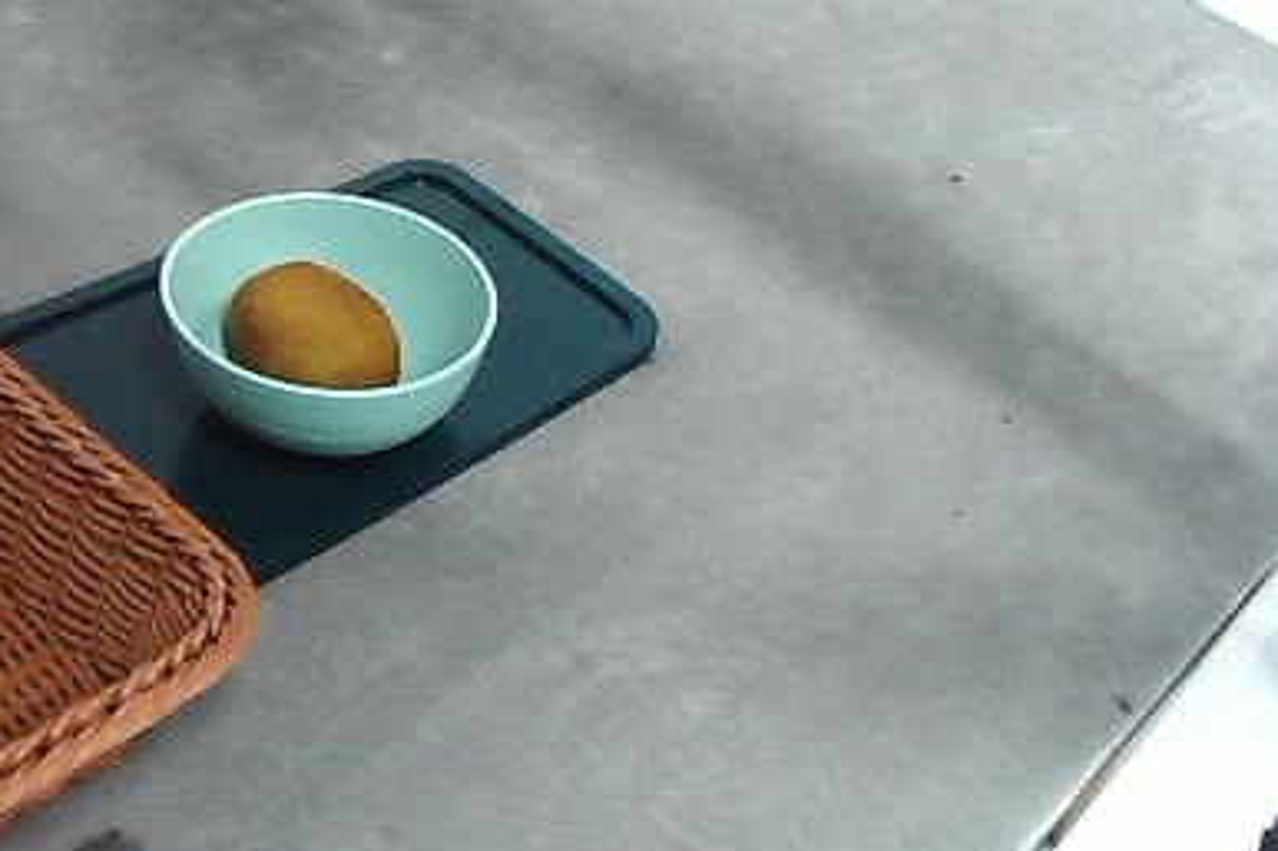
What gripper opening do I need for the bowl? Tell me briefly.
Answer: Around 118 mm across.
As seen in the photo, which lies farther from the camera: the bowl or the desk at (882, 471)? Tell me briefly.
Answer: My answer is the desk.
